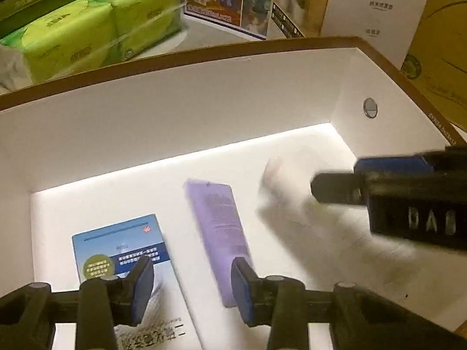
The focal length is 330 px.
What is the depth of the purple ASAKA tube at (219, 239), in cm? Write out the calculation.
Physical size ≈ 3.3 cm
Edge pixels: (204, 245), (243, 232)
Apparent size = √((243 - 204)² + (245 - 232)²) = 41 px
Distance = focal length · physical size / apparent size = 330 · 3.3 / 41 = 26.6 cm
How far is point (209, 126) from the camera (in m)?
0.299
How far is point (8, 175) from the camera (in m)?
0.241
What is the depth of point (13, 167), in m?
0.255
